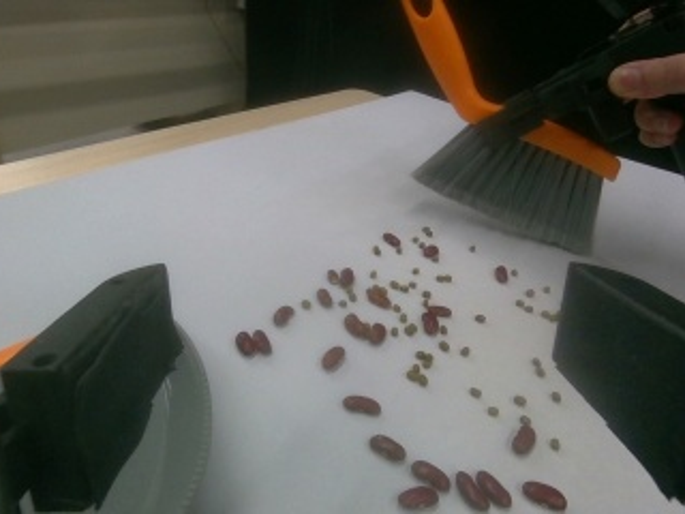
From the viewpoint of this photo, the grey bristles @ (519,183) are 35.8 centimetres away.
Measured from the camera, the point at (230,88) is 171.0 centimetres away.
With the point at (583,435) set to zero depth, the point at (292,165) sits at 20.6 centimetres.
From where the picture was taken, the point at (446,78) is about 33.1 centimetres away.
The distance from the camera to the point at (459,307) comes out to 29.0 centimetres.
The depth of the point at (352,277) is 29.5 centimetres.
